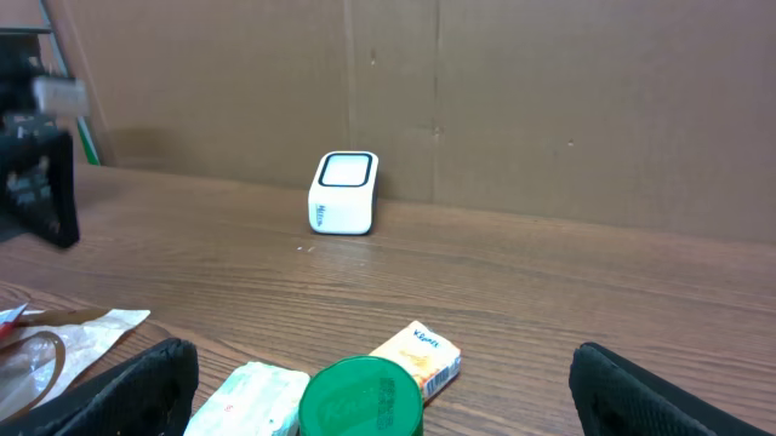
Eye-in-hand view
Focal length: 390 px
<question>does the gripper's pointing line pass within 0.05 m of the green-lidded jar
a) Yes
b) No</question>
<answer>b</answer>
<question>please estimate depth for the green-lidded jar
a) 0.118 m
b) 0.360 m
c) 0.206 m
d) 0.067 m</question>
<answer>c</answer>
